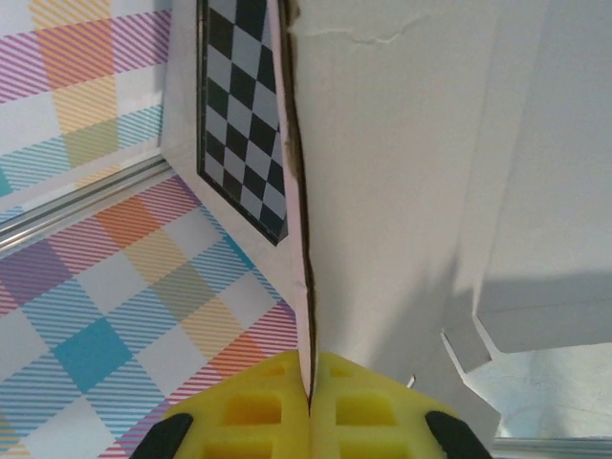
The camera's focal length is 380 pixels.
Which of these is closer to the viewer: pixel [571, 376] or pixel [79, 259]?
Pixel [571, 376].
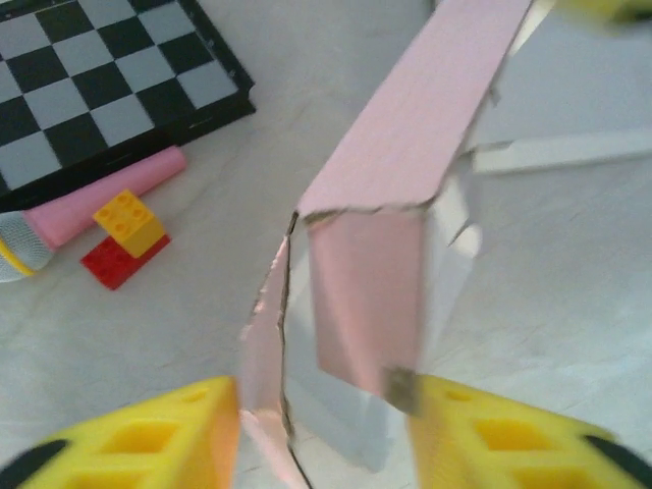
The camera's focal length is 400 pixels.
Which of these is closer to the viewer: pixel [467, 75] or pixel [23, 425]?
Pixel [467, 75].
